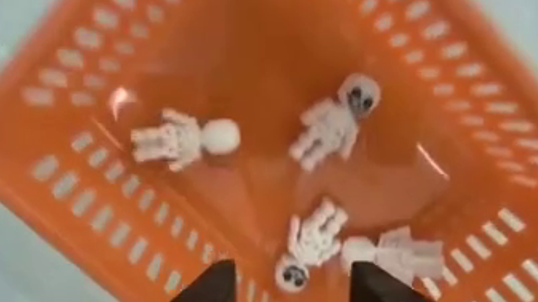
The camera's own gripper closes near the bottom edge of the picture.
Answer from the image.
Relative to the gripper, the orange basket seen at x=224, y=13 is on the left.
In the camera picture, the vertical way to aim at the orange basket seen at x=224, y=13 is up.
